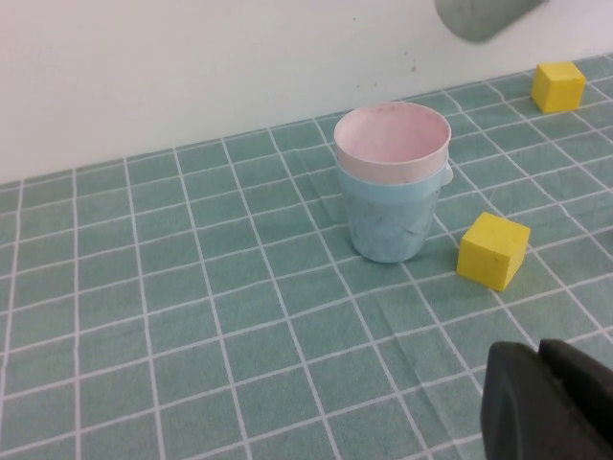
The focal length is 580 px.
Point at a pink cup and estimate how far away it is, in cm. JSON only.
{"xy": [390, 143], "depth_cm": 44.5}
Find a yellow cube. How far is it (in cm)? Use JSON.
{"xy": [494, 244], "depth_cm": 40.4}
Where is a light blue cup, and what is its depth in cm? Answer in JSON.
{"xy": [390, 218], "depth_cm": 40.7}
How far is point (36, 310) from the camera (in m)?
0.44
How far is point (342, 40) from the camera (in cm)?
57.8
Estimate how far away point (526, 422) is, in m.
0.08
